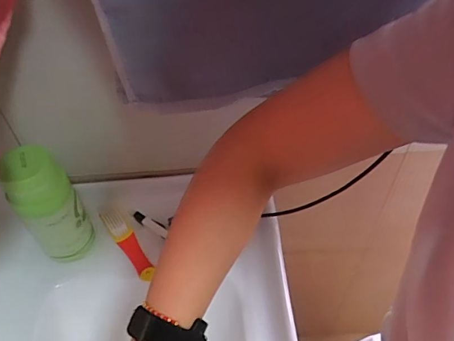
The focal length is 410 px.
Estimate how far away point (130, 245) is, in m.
0.60
